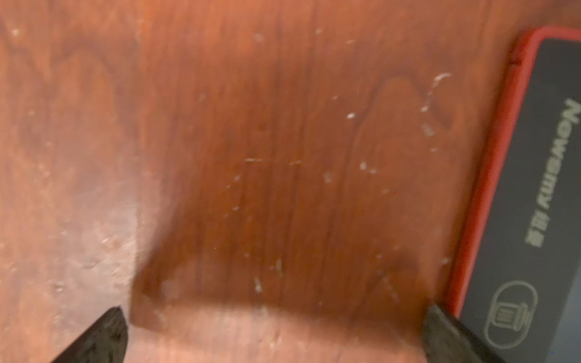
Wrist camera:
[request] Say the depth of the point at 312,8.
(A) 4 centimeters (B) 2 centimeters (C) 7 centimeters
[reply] (C) 7 centimeters
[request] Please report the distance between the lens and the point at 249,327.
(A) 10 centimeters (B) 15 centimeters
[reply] (A) 10 centimeters
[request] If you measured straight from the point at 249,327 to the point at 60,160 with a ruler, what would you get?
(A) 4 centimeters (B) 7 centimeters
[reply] (B) 7 centimeters
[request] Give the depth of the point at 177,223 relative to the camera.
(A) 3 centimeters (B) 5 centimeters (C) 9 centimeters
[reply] (C) 9 centimeters
